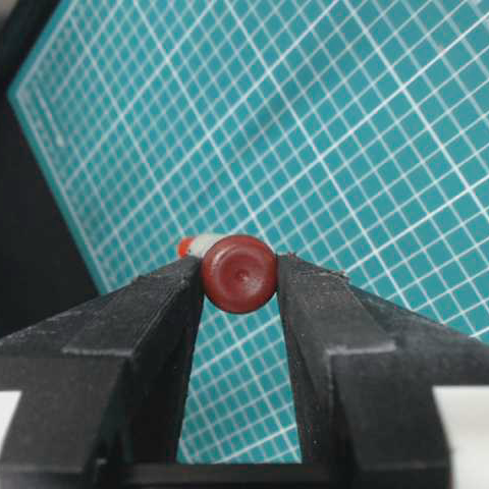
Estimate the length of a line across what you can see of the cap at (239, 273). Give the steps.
Actual size ≈ 1.8 cm
Opposite edges: (239, 235), (239, 313)
Size in the image = 313 - 235 = 78 px
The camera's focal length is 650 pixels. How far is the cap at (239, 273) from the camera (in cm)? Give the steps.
Depth = focal length × actual size / size in the image = 650 × 1.8 / 78 = 15.0 cm
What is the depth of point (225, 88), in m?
0.325
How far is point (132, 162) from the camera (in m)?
0.379
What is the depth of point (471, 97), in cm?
24.6
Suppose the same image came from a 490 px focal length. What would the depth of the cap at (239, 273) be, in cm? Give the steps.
Depth = focal length × actual size / size in the image = 490 × 1.8 / 78 = 11.3 cm
